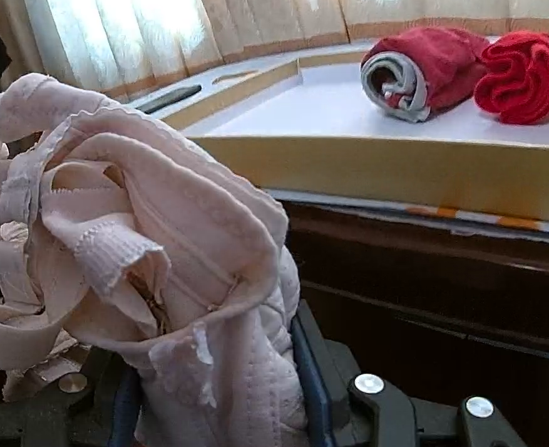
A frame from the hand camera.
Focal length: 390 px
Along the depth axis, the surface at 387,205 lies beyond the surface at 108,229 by 74 millimetres.
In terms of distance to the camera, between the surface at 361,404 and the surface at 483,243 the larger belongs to the surface at 483,243.
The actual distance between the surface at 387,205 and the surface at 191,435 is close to 112 millimetres.
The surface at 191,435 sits 79 millimetres from the camera.
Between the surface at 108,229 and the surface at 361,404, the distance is 65 millimetres.
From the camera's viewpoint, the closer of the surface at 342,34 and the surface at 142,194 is the surface at 142,194.
